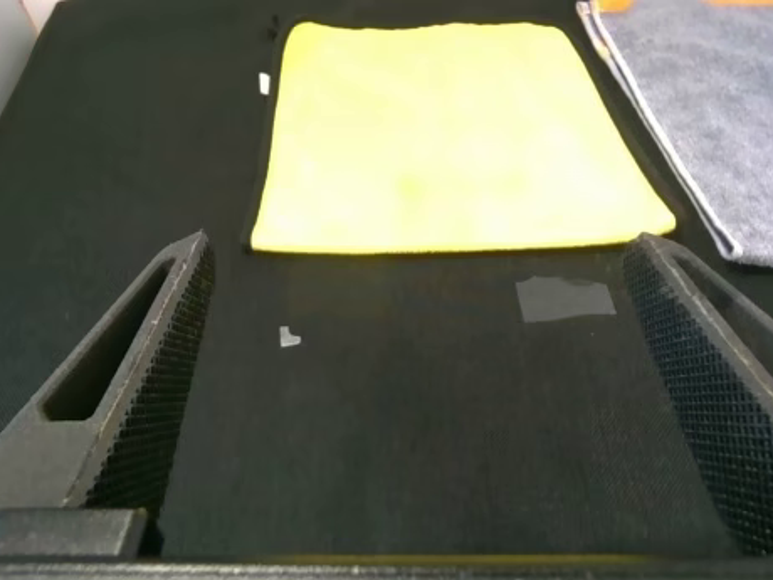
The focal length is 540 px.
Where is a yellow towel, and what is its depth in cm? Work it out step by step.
Location: (447, 145)
Edge pixels: (273, 138), (620, 138)
Apparent size = 620 - 273 = 347 px
Physical size ≈ 28.1 cm
Distance = focal length * physical size / apparent size = 540 * 28.1 / 347 = 43.7 cm
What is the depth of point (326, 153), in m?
0.427
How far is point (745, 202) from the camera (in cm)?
38.8
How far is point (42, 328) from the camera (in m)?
0.338
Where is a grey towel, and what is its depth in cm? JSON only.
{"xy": [768, 86], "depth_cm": 45.8}
